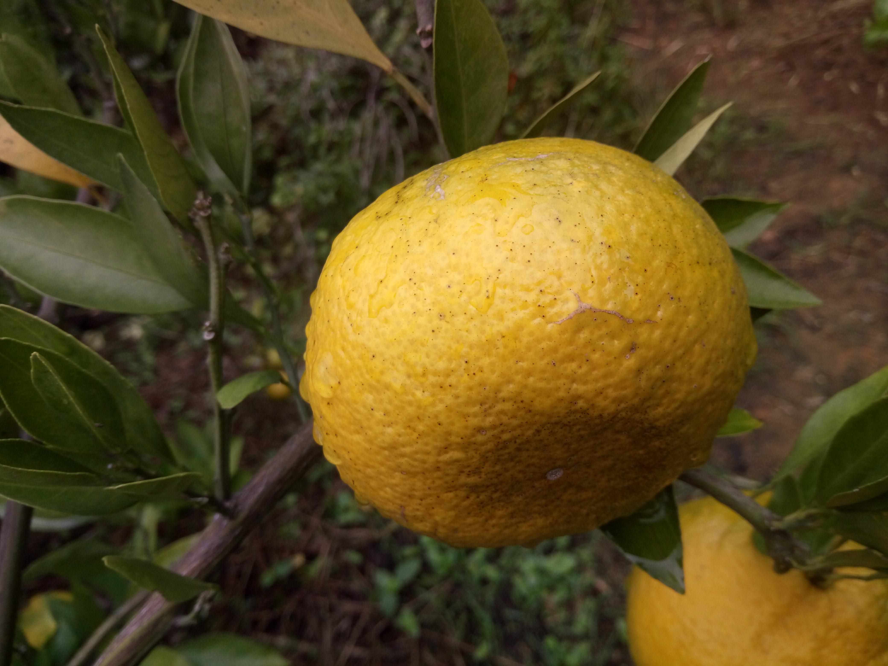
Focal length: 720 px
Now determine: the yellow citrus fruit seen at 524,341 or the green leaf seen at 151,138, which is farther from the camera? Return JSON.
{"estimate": "green leaf"}

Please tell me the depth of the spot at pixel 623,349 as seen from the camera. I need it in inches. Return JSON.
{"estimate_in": 4.4}

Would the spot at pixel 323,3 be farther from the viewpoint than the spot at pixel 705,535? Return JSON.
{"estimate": false}

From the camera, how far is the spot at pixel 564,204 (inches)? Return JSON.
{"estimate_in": 4.5}

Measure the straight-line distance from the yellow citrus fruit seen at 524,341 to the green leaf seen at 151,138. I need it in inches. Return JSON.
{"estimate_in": 3.3}

